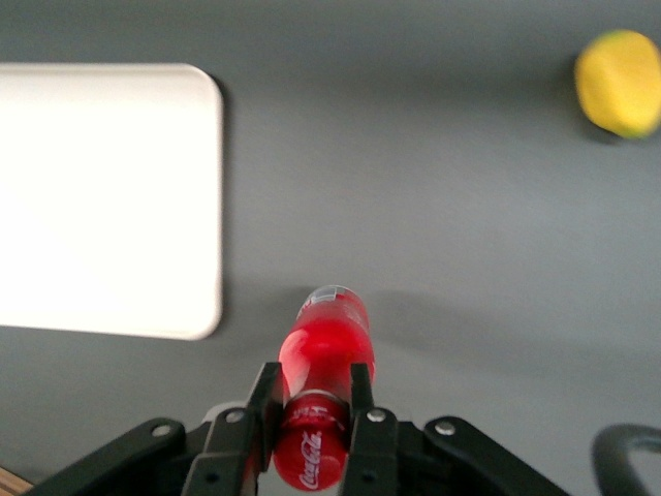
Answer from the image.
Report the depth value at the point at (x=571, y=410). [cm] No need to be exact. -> 38 cm.
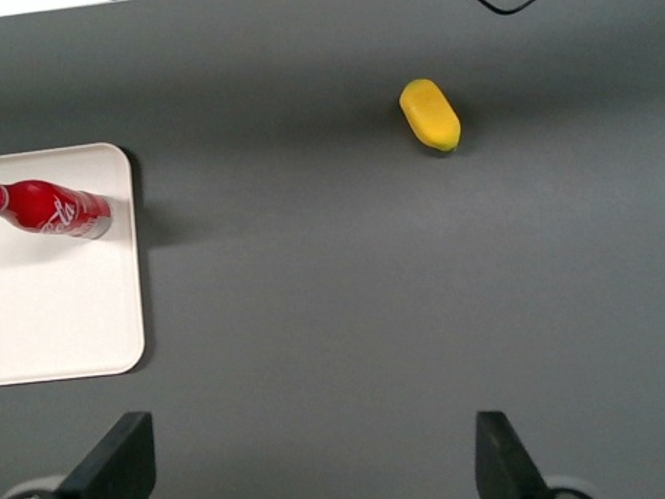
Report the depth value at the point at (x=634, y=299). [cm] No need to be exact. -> 60 cm.
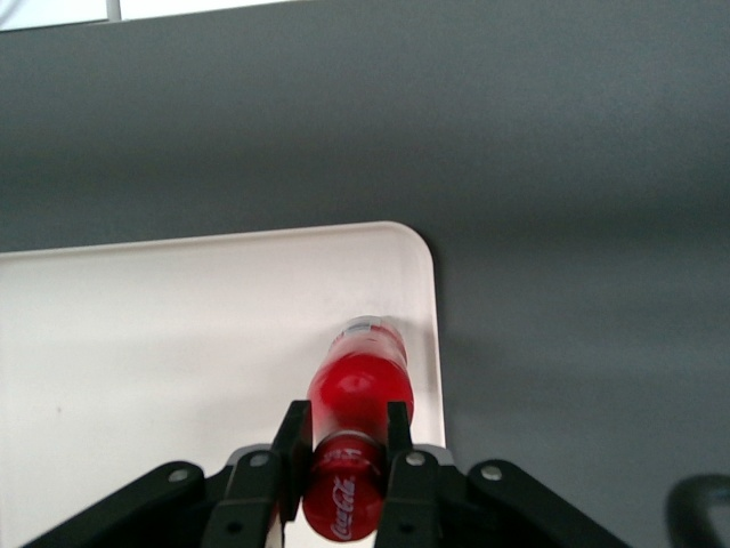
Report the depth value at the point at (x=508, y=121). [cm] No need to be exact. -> 33 cm.
